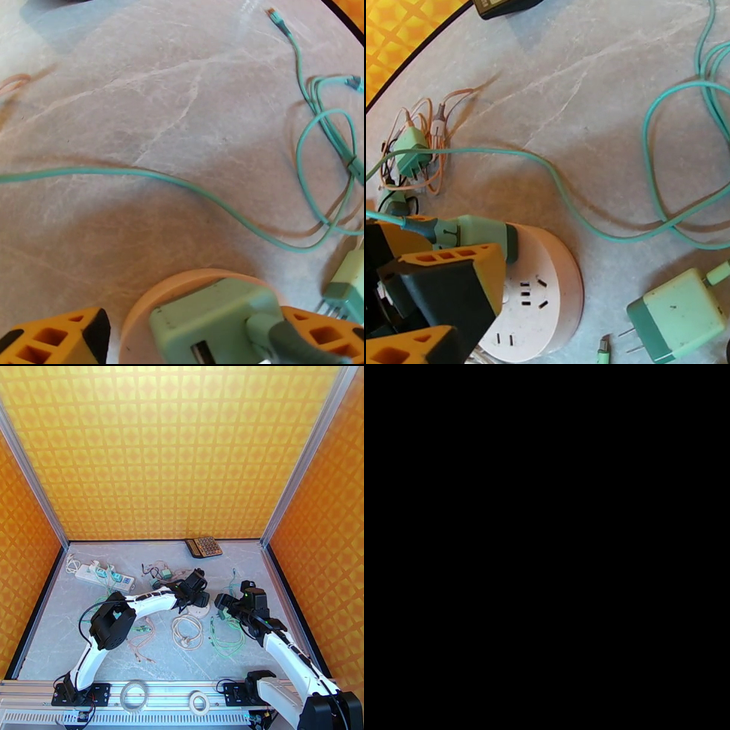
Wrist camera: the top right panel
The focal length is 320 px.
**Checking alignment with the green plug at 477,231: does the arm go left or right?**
Left.

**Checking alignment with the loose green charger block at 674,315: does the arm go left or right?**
Right.

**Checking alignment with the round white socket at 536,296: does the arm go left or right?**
Left.

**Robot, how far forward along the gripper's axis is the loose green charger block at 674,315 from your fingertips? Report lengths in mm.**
Around 43 millimeters.

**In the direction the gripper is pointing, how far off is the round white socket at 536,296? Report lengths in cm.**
Around 7.5 centimeters.

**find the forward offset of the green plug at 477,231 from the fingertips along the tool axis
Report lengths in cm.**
Around 8.6 centimeters.

